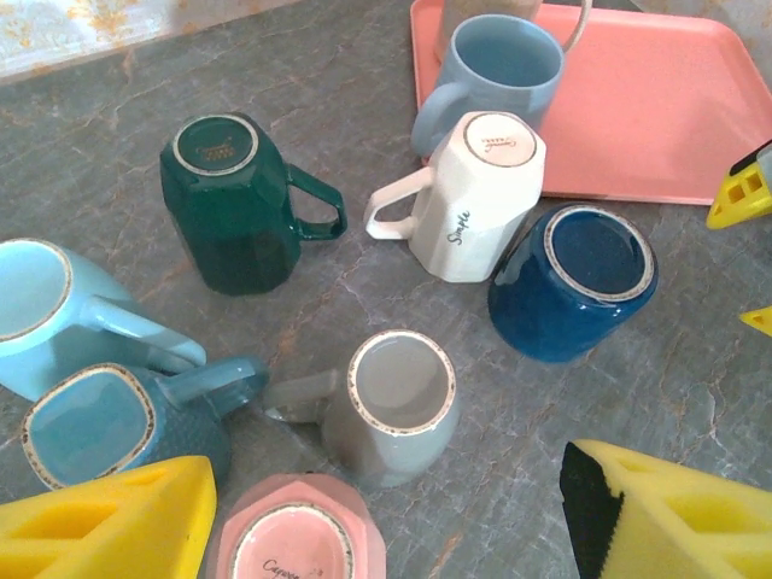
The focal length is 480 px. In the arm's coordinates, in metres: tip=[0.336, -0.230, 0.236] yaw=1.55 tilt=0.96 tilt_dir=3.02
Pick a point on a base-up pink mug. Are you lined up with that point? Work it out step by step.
Base-up pink mug: at (298, 525)
Where the gripper would land, going straight down: (351, 510)
Gap right in the image: about -0.021 m
Gap up in the image: about -0.005 m
Image right, in the arm's axes = (cos(yaw), sin(yaw)) = (cos(1.55), sin(1.55)) = (0.021, 1.000)
Image up, in the arm's axes = (-sin(yaw), cos(yaw)) = (-1.000, 0.021)
Move = gap right * image right + gap up * image up = -0.021 * (0.021, 1.000) + (-0.005) * (-1.000, 0.021) = (0.005, -0.021) m
Goal = tip + move = (0.336, -0.230) + (0.005, -0.021) = (0.341, -0.251) m
Length of the move = sqrt(0.005^2 + (-0.021)^2) = 0.022 m
Lined up (within 0.02 m)? 0.022 >= 0.02, so no
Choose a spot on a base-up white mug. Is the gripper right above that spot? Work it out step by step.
Base-up white mug: at (478, 187)
Where the gripper would land, going straight down: (351, 510)
Gap right in the image: about 0.071 m
Gap up in the image: about 0.179 m
Image right, in the arm's axes = (cos(yaw), sin(yaw)) = (cos(1.55), sin(1.55)) = (0.021, 1.000)
Image up, in the arm's axes = (-sin(yaw), cos(yaw)) = (-1.000, 0.021)
Move = gap right * image right + gap up * image up = 0.071 * (0.021, 1.000) + 0.179 * (-1.000, 0.021) = (-0.178, 0.075) m
Goal = tip + move = (0.336, -0.230) + (-0.178, 0.075) = (0.158, -0.155) m
Length of the move = sqrt((-0.178)^2 + 0.075^2) = 0.193 m
Lined up (within 0.02 m)? 0.193 >= 0.02, so no
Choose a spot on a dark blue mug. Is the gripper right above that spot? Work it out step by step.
Dark blue mug: at (580, 274)
Where the gripper would land, going straight down: (351, 510)
Gap right in the image: about 0.135 m
Gap up in the image: about 0.133 m
Image right, in the arm's axes = (cos(yaw), sin(yaw)) = (cos(1.55), sin(1.55)) = (0.021, 1.000)
Image up, in the arm's axes = (-sin(yaw), cos(yaw)) = (-1.000, 0.021)
Move = gap right * image right + gap up * image up = 0.135 * (0.021, 1.000) + 0.133 * (-1.000, 0.021) = (-0.130, 0.138) m
Goal = tip + move = (0.336, -0.230) + (-0.130, 0.138) = (0.206, -0.092) m
Length of the move = sqrt((-0.130)^2 + 0.138^2) = 0.190 m
Lined up (within 0.02 m)? 0.190 >= 0.02, so no
